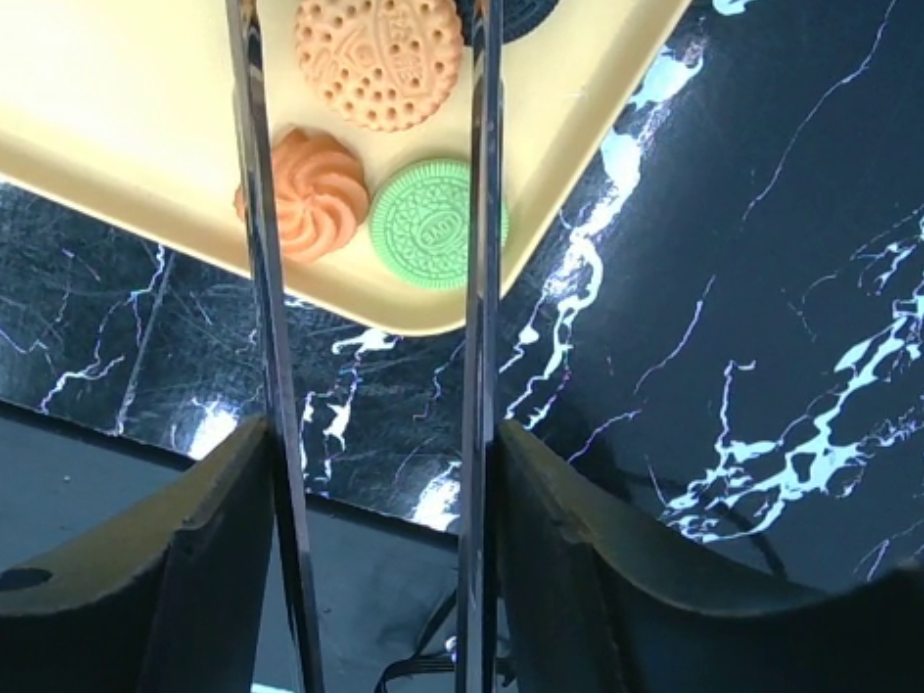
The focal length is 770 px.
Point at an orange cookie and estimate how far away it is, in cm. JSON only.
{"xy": [378, 38], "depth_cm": 20.4}
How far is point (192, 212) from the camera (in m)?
0.249
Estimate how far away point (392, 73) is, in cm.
21.0
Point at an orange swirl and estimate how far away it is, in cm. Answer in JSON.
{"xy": [318, 175], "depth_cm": 23.2}
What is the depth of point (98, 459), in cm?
30.4
